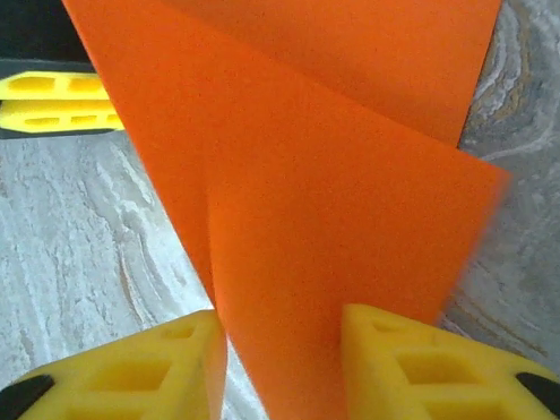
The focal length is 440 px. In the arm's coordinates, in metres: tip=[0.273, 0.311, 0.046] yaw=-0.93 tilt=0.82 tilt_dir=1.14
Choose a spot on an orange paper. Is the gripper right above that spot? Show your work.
Orange paper: pixel (286, 186)
Spot straight below the gripper: (301, 324)
Error right in the picture ≈ 0.001 m
Error up in the picture ≈ 0.031 m
Picture right, in the arm's axes = (cos(yaw), sin(yaw)) = (cos(-0.93), sin(-0.93)) = (0.598, -0.802)
Picture up, in the arm's axes = (-sin(yaw), cos(yaw)) = (0.802, 0.598)
Move = error right × picture right + error up × picture up = 0.001 × (0.598, -0.802) + 0.031 × (0.802, 0.598) = (0.025, 0.018) m
New position = tip + move = (0.273, 0.311) + (0.025, 0.018) = (0.298, 0.329) m
Distance to move = √(0.025² + 0.018²) = 0.031 m
Lined up (within 0.02 m)? 0.031 ≥ 0.02, so no
